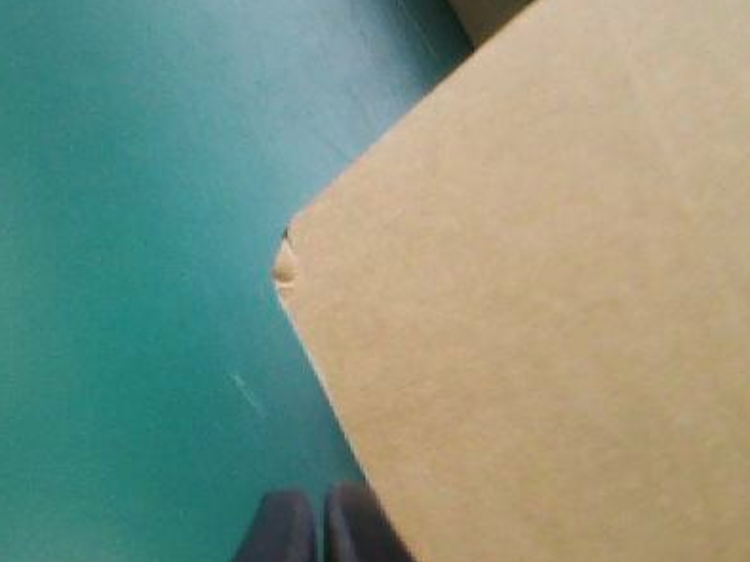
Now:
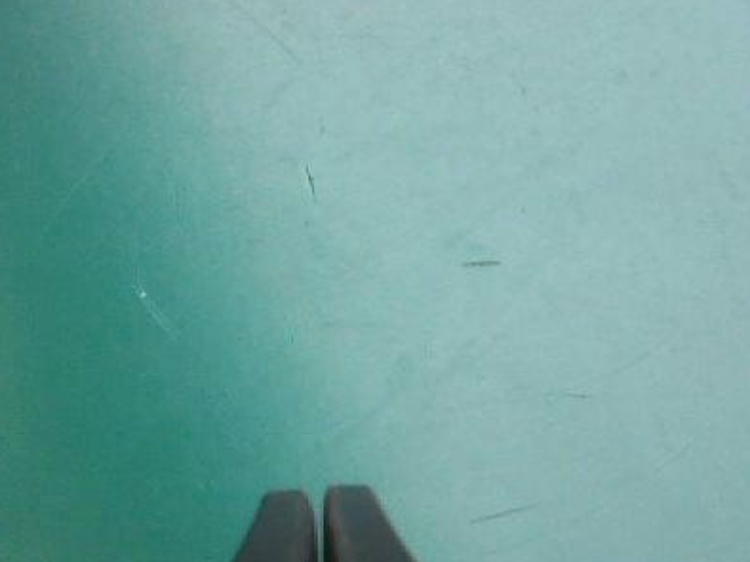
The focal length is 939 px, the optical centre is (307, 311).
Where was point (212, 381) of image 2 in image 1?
[303, 462]
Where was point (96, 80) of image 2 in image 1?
[199, 198]
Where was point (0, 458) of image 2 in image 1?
[133, 524]
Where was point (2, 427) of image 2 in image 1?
[134, 498]
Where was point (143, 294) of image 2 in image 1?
[245, 386]
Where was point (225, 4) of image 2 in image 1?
[307, 130]
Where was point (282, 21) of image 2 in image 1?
[356, 146]
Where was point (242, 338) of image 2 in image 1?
[327, 425]
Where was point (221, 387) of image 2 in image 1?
[311, 467]
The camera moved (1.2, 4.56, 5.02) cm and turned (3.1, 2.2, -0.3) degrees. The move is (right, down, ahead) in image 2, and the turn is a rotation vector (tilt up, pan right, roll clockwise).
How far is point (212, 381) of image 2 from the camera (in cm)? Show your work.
In image 1: (303, 462)
Lens distortion: small
Without the rotation = (303, 462) rotated by (-3.1, -2.2, 0.3) degrees = (266, 515)
Parallax in y = 515 - 381 = 134 px
Pixels from centre = 515 - 311 = 204 px
Depth = (focal length · move down - pixels from centre · move ahead) / parallax = (939 · 4.56 - 204 · 5.02) / 134 = (4281.84 - 1024.08) / 134 = 3257.76 / 134 = 24.3 cm
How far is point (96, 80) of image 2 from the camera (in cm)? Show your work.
In image 1: (199, 198)
Lens distortion: small
Without the rotation = (199, 198) rotated by (-3.1, -2.2, 0.3) degrees = (163, 248)
Parallax in y = 248 - 80 = 168 px
Pixels from centre = 248 - 311 = -63 px
Depth = (focal length · move down - pixels from centre · move ahead) / parallax = (939 · 4.56 - (-63) · 5.02) / 168 = (4281.84 - (-316.26)) / 168 = 4598.1 / 168 = 27.4 cm
